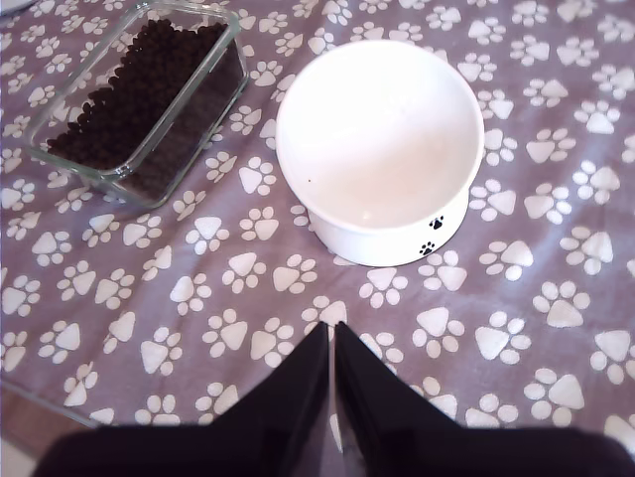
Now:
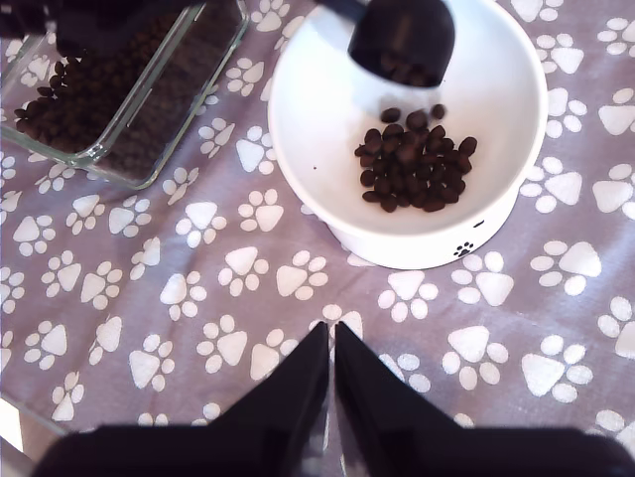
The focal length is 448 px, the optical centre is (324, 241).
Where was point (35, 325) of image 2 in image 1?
[50, 325]
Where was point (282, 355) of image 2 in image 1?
[278, 338]
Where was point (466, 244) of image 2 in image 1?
[429, 244]
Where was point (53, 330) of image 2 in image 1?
[67, 328]
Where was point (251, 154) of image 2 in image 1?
[251, 179]
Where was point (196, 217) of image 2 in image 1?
[204, 229]
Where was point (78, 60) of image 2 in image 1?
[103, 102]
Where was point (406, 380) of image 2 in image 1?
[383, 353]
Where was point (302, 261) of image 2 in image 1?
[295, 263]
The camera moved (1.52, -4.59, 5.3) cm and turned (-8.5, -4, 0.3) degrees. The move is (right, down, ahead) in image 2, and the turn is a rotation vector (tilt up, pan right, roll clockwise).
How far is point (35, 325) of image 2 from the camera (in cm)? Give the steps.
Same point in image 1: (50, 325)
Lens distortion: small
Corrected for the turn = (50, 325) rotated by (8.5, 4, -0.3) degrees = (96, 257)
Disparity in y = 257 - 325 = -68 px
Pixels from centre = 257 - 241 = 16 px
Depth = (focal length * move down - pixels from centre * move ahead) / disparity = (448 * (-4.59) - 16 * 5.3) / (-68) = (-2056.32 - 84.8) / (-68) = -2141.12 / (-68) = 31.5 cm
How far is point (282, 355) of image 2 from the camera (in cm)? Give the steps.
Same point in image 1: (278, 338)
Lens distortion: small
Corrected for the turn = (278, 338) rotated by (8.5, 4, -0.3) degrees = (310, 270)
Disparity in y = 270 - 355 = -85 px
Pixels from centre = 270 - 241 = 29 px
Depth = (focal length * move down - pixels from centre * move ahead) / disparity = (448 * (-4.59) - 29 * 5.3) / (-85) = (-2056.32 - 153.7) / (-85) = -2210.02 / (-85) = 26.0 cm
